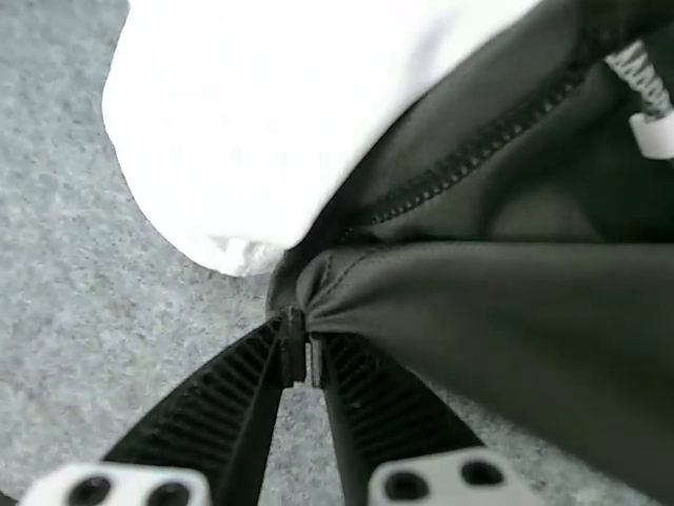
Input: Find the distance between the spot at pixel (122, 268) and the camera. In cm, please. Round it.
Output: 16 centimeters
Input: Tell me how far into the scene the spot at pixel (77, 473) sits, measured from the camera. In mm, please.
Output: 73 millimeters
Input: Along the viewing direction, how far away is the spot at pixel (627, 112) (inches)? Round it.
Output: 5 inches
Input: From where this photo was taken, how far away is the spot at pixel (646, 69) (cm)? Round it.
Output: 11 centimeters
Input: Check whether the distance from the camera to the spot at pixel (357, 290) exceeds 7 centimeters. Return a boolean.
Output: true
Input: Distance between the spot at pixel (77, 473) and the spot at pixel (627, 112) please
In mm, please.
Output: 138 millimeters
